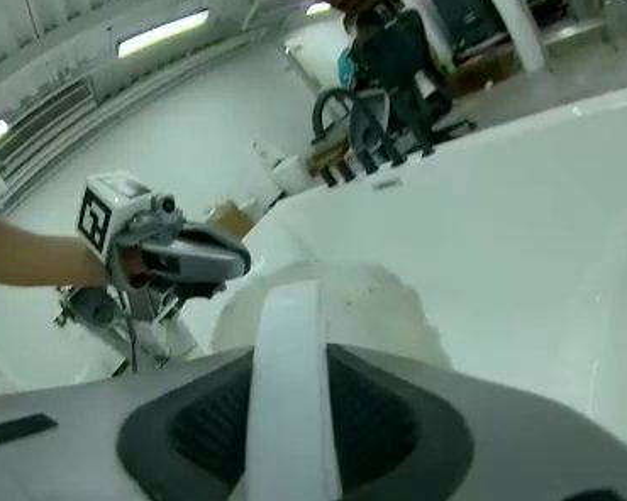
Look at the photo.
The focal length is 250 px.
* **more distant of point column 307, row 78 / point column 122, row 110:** Point column 307, row 78
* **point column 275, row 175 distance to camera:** 11.7 feet
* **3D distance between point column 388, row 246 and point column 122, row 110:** 12.0 feet
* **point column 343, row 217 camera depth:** 3.2 feet
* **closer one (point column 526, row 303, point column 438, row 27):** Point column 526, row 303
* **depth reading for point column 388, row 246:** 2.9 feet
